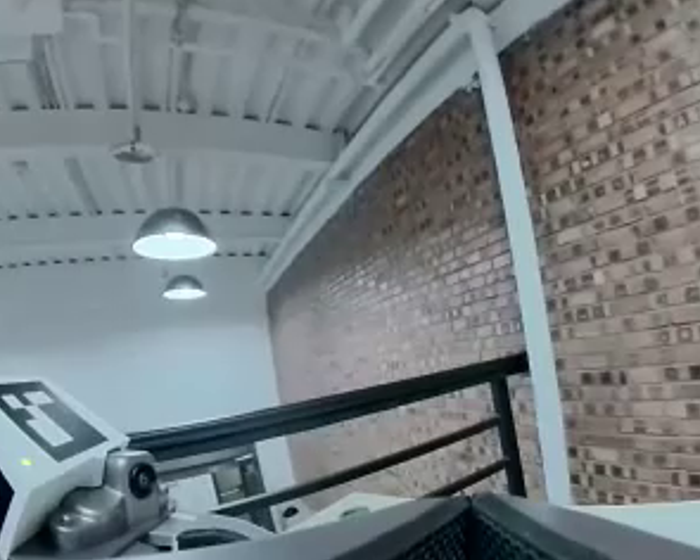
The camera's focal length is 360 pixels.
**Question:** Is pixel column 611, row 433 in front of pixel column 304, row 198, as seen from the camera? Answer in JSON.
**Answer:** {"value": true}

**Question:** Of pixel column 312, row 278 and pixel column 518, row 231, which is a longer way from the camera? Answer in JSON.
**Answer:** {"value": "pixel column 312, row 278"}

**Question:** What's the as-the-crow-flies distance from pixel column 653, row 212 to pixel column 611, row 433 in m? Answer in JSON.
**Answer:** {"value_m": 0.78}

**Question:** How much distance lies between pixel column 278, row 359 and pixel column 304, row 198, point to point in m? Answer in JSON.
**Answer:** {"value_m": 2.54}

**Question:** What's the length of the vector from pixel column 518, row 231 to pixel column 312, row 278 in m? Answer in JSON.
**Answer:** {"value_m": 2.83}

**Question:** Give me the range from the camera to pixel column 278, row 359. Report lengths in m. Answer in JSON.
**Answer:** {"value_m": 5.55}

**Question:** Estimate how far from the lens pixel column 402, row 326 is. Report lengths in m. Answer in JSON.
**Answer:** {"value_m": 2.20}

